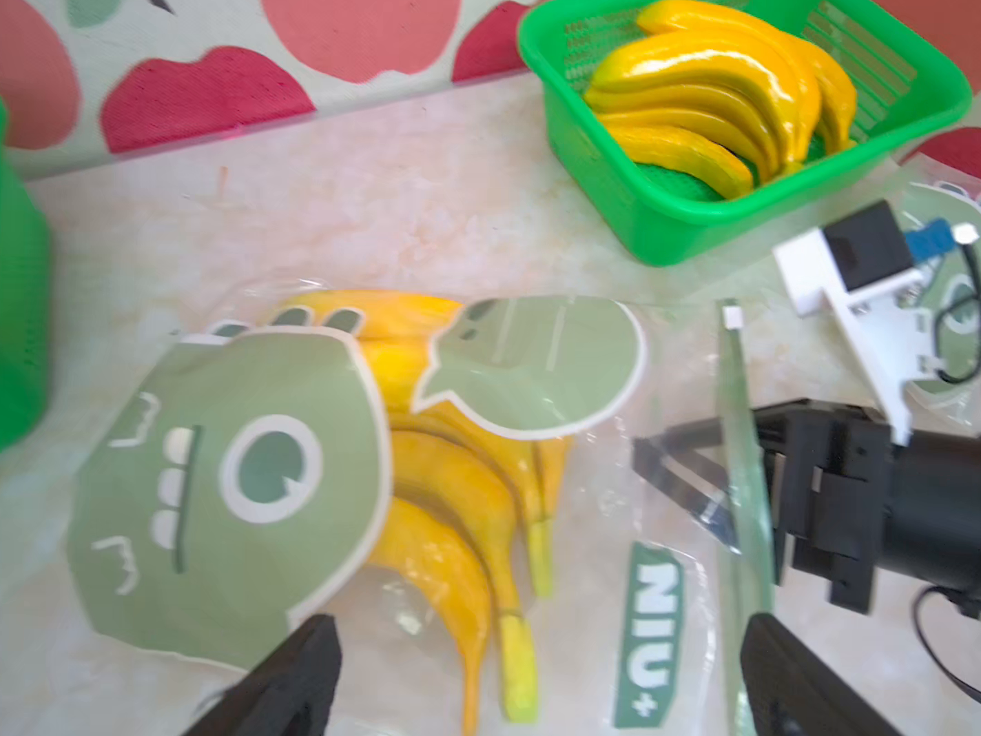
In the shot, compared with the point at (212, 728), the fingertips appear higher.
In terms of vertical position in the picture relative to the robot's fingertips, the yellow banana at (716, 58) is further up.
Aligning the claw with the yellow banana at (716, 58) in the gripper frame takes 13.9 centimeters to the right and 13.4 centimeters up.
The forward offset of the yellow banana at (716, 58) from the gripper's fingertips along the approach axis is 38.9 centimeters.
